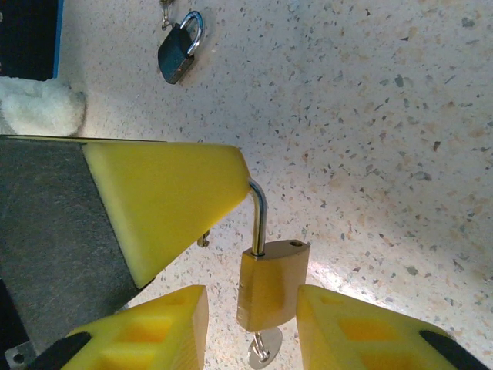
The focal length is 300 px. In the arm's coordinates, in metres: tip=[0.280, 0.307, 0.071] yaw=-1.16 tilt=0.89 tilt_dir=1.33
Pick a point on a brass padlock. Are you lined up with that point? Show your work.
Brass padlock: pixel (269, 285)
Going straight down, the gripper lands at: (252, 300)
Offset right in the picture ~ 0.005 m
Offset up in the picture ~ 0.006 m
Picture right, in the arm's axes = (cos(yaw), sin(yaw)) = (cos(-1.16), sin(-1.16)) = (0.399, -0.917)
Picture up, in the arm's axes = (-sin(yaw), cos(yaw)) = (0.917, 0.399)
Move = offset right * picture right + offset up * picture up = 0.005 * (0.399, -0.917) + 0.006 * (0.917, 0.399) = (0.007, -0.002) m
New position = tip + move = (0.280, 0.307) + (0.007, -0.002) = (0.287, 0.305) m
Distance to move = sqrt(0.007**2 + (-0.002)**2) = 0.007 m
Lined up (within 0.02 m)? 0.007 < 0.02, so yes
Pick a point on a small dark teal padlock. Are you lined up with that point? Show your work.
Small dark teal padlock: pixel (181, 48)
Going straight down, the gripper lands at: (252, 300)
Offset right in the picture ~ -0.110 m
Offset up in the picture ~ 0.135 m
Picture right, in the arm's axes = (cos(yaw), sin(yaw)) = (cos(-1.16), sin(-1.16)) = (0.399, -0.917)
Picture up, in the arm's axes = (-sin(yaw), cos(yaw)) = (0.917, 0.399)
Move = offset right * picture right + offset up * picture up = -0.110 * (0.399, -0.917) + 0.135 * (0.917, 0.399) = (0.080, 0.155) m
New position = tip + move = (0.280, 0.307) + (0.080, 0.155) = (0.360, 0.462) m
Distance to move = sqrt(0.080**2 + 0.155**2) = 0.174 m
Lined up (within 0.02 m)? 0.174 >= 0.02, so no
